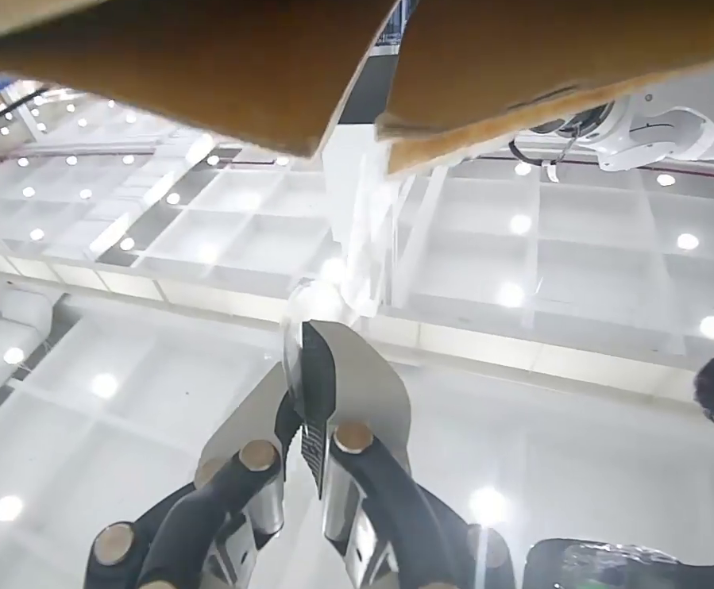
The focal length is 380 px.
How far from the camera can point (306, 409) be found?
0.345ft

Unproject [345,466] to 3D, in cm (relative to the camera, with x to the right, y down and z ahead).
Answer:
(-0.2, 3.7, 7.7)

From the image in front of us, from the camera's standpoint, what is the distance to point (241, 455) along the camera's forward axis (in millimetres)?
77

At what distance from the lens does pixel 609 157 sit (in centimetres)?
45.2

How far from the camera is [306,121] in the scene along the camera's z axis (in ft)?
0.369

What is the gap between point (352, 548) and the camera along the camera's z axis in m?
0.082

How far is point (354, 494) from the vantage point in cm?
7.8

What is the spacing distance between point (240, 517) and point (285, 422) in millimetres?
29

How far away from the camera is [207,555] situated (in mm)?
58

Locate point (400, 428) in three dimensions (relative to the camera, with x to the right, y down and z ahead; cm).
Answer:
(1.0, 3.3, 9.0)

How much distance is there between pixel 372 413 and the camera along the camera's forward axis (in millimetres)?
92

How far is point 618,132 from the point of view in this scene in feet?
1.328

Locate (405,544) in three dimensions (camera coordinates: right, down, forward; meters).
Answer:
(0.008, 0.043, 0.062)
